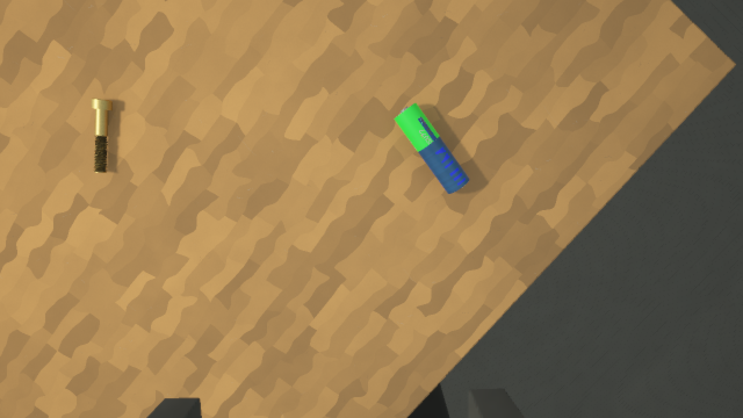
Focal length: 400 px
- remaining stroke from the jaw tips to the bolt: 183 millimeters.
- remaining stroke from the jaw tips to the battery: 171 millimeters.
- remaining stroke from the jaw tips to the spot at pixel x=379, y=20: 187 millimeters.
